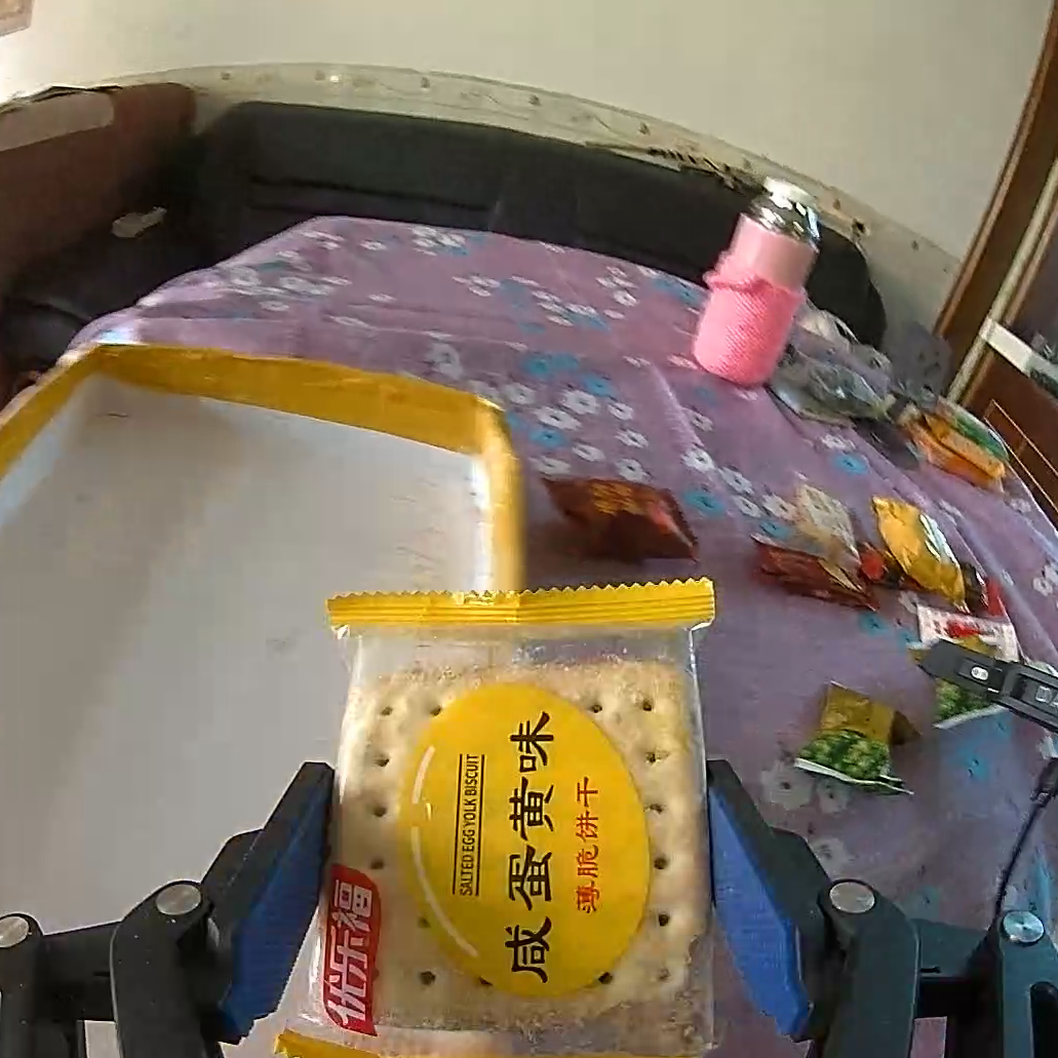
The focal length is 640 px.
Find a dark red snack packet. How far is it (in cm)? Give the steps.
Pixel: (633, 523)
Opposite edges: (619, 559), (621, 480)
Size in pixels = √((621 - 619)² + (559 - 480)²) = 79 px
Actual size ≈ 3.7 cm
Distance = focal length × actual size / size in pixels = 640 × 3.7 / 79 = 30.0 cm
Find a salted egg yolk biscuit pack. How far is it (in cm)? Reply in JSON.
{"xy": [513, 922], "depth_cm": 9.3}
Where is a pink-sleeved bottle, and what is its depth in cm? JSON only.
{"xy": [758, 282], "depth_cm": 43.9}
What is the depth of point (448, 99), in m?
1.263
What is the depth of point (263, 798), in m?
0.174
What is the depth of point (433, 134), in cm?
119.8
